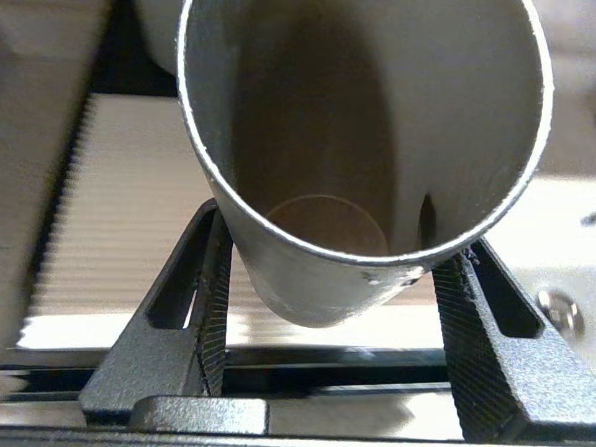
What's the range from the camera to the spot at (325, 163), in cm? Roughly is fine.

15 centimeters.

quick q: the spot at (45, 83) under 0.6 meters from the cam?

Yes.

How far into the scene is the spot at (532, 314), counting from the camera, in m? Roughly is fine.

0.09 meters.

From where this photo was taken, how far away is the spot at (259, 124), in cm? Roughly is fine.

12 centimeters.

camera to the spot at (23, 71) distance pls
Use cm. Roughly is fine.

32 centimeters.

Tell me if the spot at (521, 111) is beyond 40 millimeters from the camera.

Yes.

